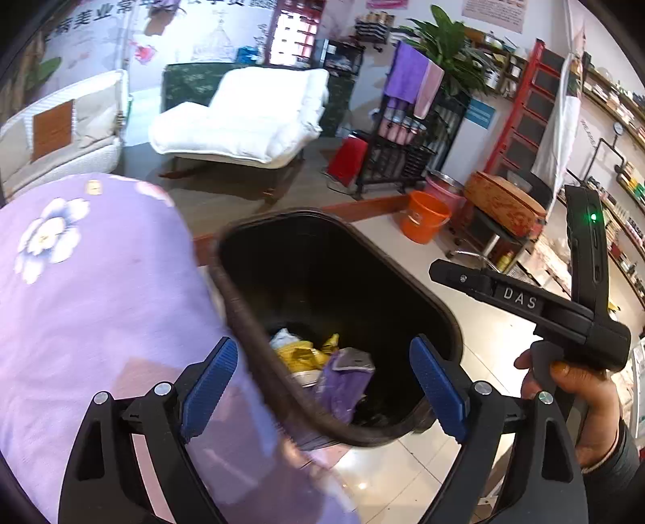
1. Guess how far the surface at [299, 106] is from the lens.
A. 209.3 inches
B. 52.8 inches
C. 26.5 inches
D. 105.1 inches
B
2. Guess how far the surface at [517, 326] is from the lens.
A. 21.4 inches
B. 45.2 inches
B
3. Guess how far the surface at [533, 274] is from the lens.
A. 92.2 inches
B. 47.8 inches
B
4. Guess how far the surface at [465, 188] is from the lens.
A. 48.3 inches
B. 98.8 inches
A
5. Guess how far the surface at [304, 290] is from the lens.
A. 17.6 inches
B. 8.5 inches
A
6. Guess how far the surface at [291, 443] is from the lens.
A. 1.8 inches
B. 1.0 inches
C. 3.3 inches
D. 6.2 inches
D
